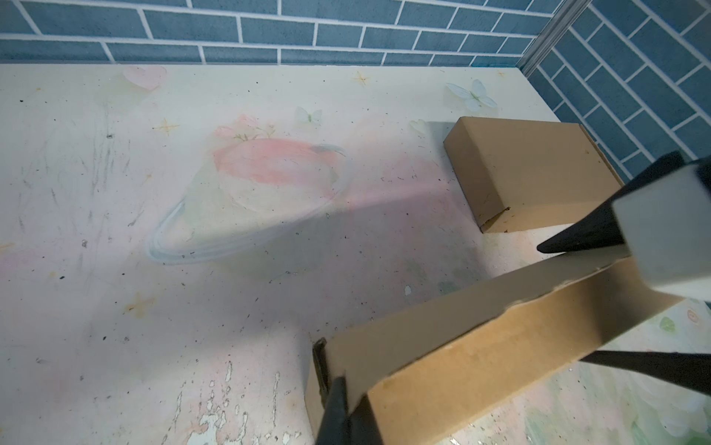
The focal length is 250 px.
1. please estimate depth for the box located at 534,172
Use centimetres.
roughly 38.4 centimetres
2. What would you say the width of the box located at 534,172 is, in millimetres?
roughly 184 millimetres
